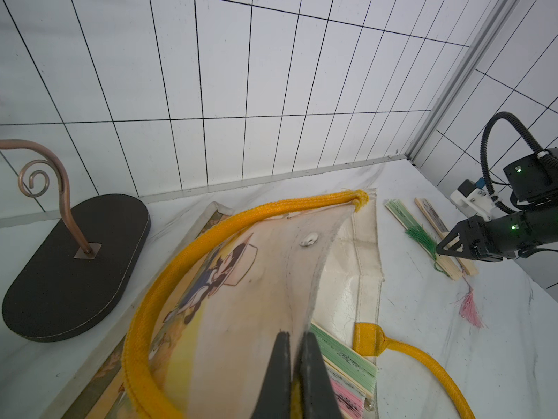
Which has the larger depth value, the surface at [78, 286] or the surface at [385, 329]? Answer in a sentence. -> The surface at [385, 329], it's more distant.
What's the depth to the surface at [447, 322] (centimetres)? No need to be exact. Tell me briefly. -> Somewhere near 39 cm.
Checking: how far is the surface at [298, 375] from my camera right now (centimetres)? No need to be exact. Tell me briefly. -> Around 7 cm.
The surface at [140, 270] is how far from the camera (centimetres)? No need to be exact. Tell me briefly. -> 36 cm or so.
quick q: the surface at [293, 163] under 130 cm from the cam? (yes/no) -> Yes.
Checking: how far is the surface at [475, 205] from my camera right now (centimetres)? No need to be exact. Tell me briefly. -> Approximately 42 cm.
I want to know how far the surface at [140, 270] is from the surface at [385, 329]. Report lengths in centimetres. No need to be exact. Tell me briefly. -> About 39 cm, straight-line.
